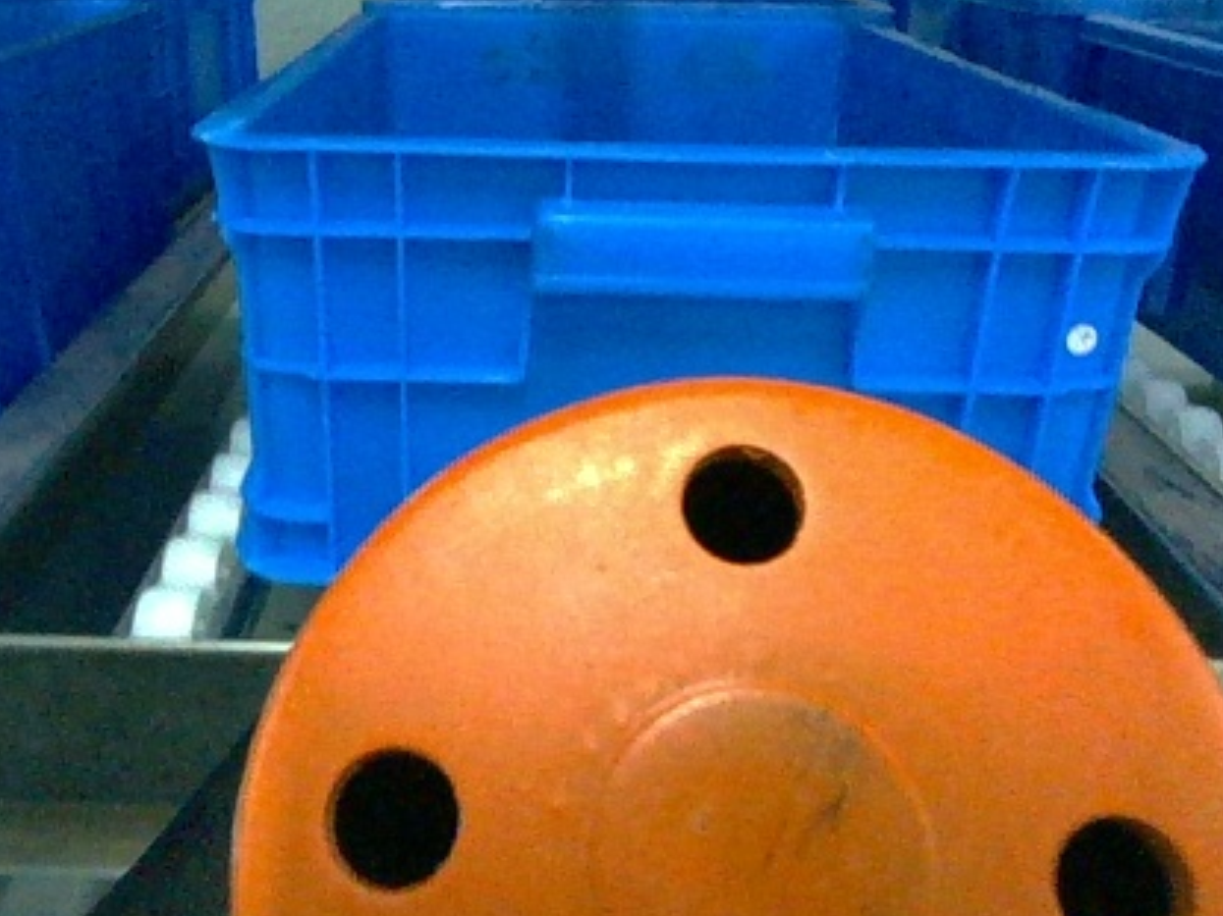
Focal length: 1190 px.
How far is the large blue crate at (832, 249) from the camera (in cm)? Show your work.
Physical span: about 30.1 cm
Opposite edges: (242, 306), (1174, 217)
Apparent span = sqrt((1174 - 242)^2 + (306 - 217)^2) = 936 px
Distance = focal length * physical span / apparent span = 1190 * 30.1 / 936 = 38.3 cm
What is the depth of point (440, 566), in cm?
7.6
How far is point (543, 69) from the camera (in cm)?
76.8
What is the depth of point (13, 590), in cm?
44.8
